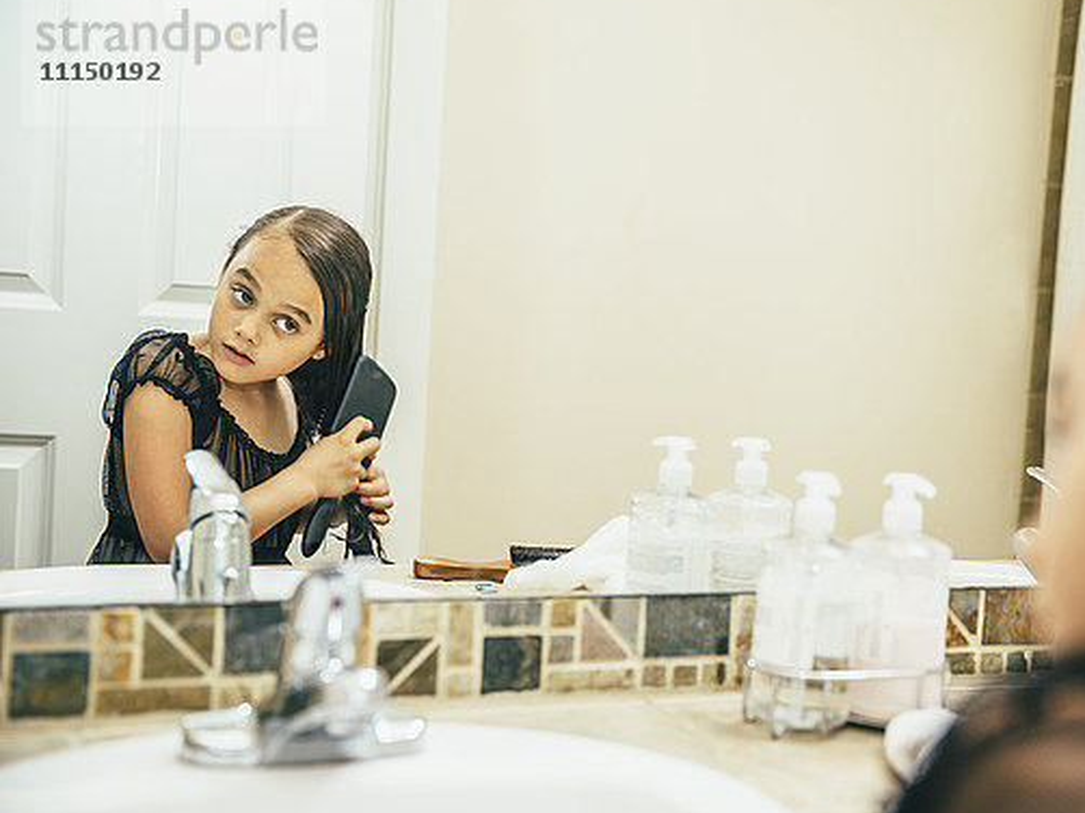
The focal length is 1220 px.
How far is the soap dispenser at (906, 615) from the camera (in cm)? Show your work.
Edge pixels: (891, 472), (888, 721)
True span ≈ 21.5 cm
Span in pixels = √((891 − 888)² + (721 − 472)²) = 249 px
Depth = focal length × true span ÷ span in pixels = 1220 × 21.5 ÷ 249 = 105.3 cm
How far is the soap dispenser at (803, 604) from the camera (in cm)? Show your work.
Edge pixels: (800, 474), (795, 731)
True span ≈ 21.1 cm
Span in pixels = √((800 − 795)² + (731 − 474)²) = 257 px
Depth = focal length × true span ÷ span in pixels = 1220 × 21.1 ÷ 257 = 100.2 cm
